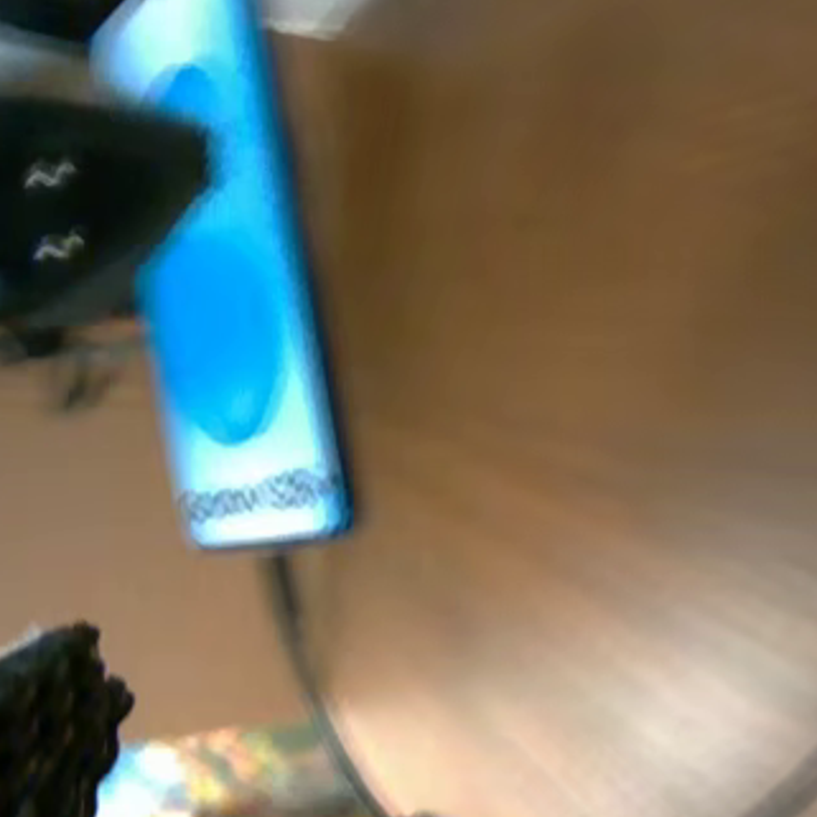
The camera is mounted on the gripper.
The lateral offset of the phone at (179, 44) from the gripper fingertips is 9.3 centimetres to the left.
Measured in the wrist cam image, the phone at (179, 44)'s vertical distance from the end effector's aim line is 6.0 centimetres up.
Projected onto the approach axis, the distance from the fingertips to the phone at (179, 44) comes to 17.4 centimetres.
